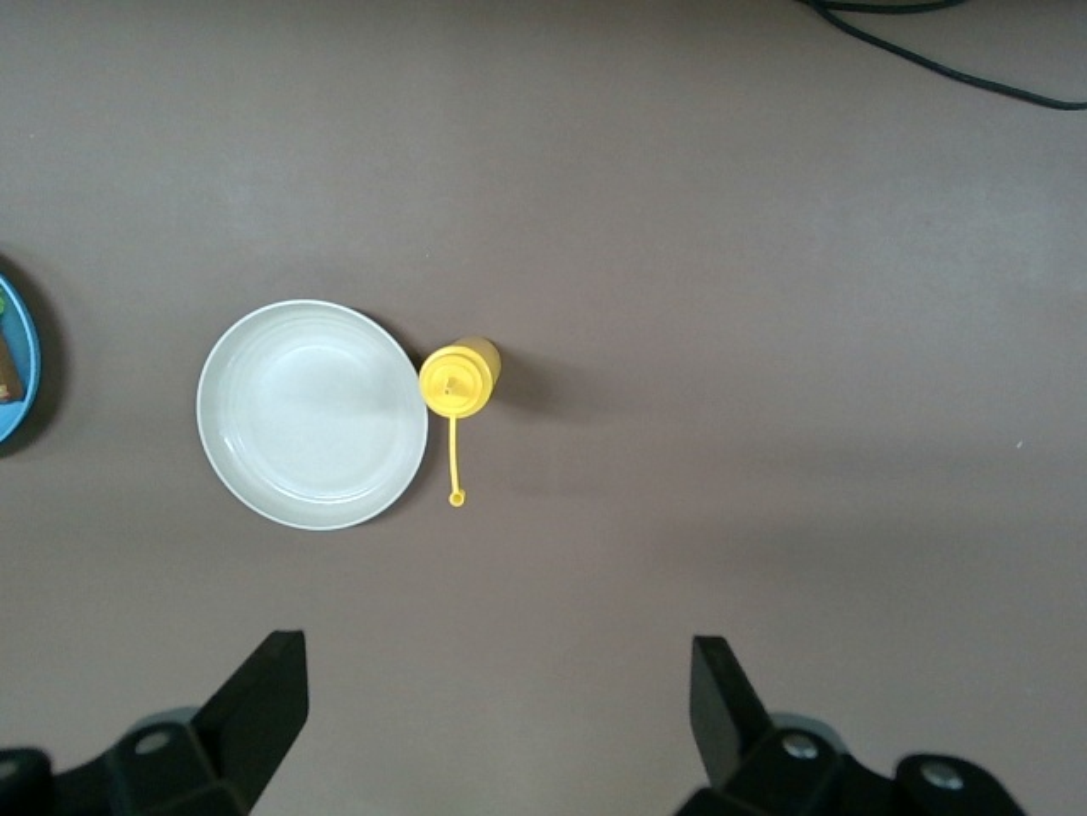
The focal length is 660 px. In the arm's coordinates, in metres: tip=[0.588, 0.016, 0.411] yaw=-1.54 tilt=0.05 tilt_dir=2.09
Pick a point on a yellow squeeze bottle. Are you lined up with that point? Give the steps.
Yellow squeeze bottle: at (459, 374)
Going straight down, the gripper lands at: (551, 414)
Gap right in the picture ≈ -0.054 m
Gap up in the picture ≈ 0.048 m
Picture right, in the arm's axes = (cos(yaw), sin(yaw)) = (cos(-1.54), sin(-1.54)) = (0.031, -1.000)
Picture up, in the arm's axes = (-sin(yaw), cos(yaw)) = (1.000, 0.031)
Move = gap right × picture right + gap up × picture up = -0.054 × (0.031, -1.000) + 0.048 × (1.000, 0.031) = (0.046, 0.055) m
New position = tip + move = (0.588, 0.016) + (0.046, 0.055) = (0.634, 0.071) m
Distance to move = √(0.046² + 0.055²) = 0.072 m
Lined up (within 0.02 m)? 0.072 ≥ 0.02, so no
